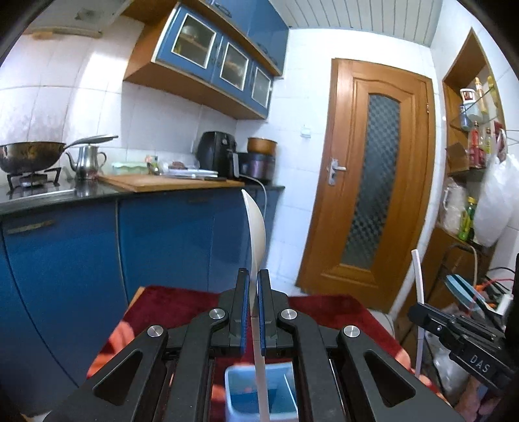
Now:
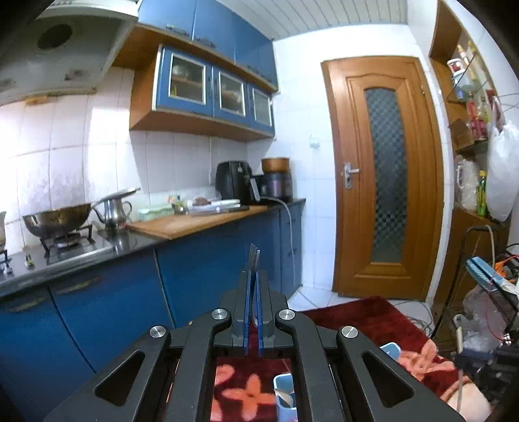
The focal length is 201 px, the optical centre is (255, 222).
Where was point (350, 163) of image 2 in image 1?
[338, 160]
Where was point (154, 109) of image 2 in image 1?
[153, 61]
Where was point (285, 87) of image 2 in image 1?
[290, 74]
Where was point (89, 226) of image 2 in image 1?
[58, 169]
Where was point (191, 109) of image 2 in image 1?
[190, 70]
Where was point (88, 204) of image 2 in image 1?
[62, 144]
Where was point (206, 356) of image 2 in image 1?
on the gripper
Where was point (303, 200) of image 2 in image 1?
[282, 187]
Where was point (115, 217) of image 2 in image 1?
[87, 166]
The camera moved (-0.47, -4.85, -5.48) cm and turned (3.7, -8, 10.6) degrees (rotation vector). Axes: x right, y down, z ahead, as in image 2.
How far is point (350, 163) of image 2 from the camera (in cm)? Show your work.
Same point in image 1: (338, 160)
Lens distortion: too large to triangulate
Estimated depth ≈ 123.8 cm
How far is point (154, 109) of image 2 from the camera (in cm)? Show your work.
Same point in image 1: (153, 61)
Lens distortion: too large to triangulate
Estimated depth ≈ 71.5 cm
